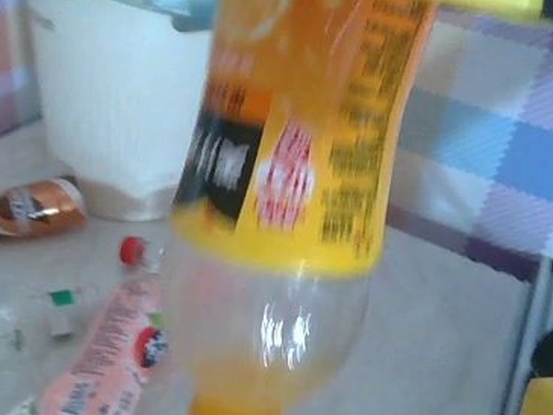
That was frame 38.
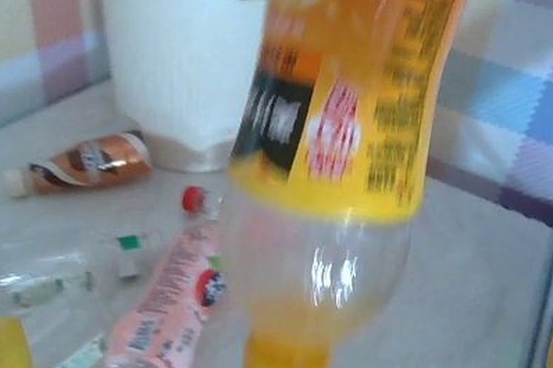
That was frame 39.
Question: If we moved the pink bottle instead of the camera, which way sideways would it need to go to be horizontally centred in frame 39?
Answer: right

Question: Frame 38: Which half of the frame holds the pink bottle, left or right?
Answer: left

